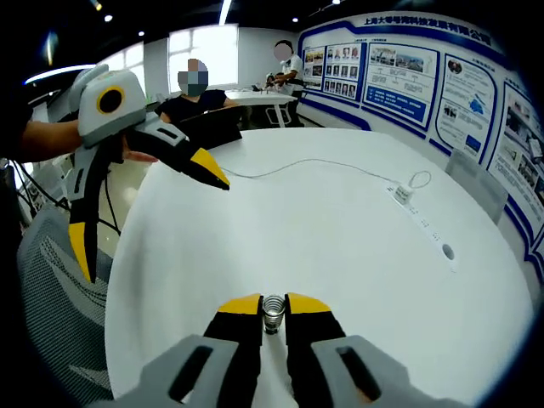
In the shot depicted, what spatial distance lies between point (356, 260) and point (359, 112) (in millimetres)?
2908

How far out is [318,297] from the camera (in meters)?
0.19

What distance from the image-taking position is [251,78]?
351.1cm

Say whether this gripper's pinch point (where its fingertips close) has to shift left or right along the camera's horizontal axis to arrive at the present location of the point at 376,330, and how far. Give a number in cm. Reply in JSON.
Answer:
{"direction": "right", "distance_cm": 11.5}

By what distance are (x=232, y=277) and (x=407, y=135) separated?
242.7 cm

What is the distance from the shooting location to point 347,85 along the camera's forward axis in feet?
7.60

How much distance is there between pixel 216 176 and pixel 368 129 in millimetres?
2829

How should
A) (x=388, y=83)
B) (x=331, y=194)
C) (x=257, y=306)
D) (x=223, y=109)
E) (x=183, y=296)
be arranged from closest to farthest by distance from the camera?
(x=257, y=306) < (x=183, y=296) < (x=331, y=194) < (x=223, y=109) < (x=388, y=83)

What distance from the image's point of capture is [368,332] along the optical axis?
0.15 m

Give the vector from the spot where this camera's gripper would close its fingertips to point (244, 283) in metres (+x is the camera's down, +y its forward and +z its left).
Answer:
(0.027, 0.077, 0.041)

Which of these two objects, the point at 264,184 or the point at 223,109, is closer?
the point at 264,184

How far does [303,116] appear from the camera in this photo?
4.06 meters

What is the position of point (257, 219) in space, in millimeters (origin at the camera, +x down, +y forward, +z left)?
(15, 286, 28)

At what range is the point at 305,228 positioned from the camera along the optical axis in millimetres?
276

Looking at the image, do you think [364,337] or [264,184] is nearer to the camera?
[364,337]

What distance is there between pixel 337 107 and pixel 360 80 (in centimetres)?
81.4

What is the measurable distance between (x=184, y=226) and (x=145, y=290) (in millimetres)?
123

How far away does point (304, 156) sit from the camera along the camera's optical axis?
0.48 metres

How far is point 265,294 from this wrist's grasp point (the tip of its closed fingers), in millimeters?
78

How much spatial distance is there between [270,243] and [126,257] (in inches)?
9.35

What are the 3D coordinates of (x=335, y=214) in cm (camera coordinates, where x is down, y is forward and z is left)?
(0.8, 30.2, -10.5)

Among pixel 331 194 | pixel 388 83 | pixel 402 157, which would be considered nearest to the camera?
pixel 331 194

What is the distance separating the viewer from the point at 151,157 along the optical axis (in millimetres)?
200

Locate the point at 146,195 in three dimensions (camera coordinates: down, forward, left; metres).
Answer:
(-0.032, 0.325, 0.287)

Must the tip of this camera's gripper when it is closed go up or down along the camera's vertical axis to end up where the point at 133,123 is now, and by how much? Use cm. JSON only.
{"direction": "up", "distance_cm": 15.1}

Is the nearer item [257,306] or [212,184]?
[257,306]

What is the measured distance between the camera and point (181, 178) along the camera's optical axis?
0.38 meters
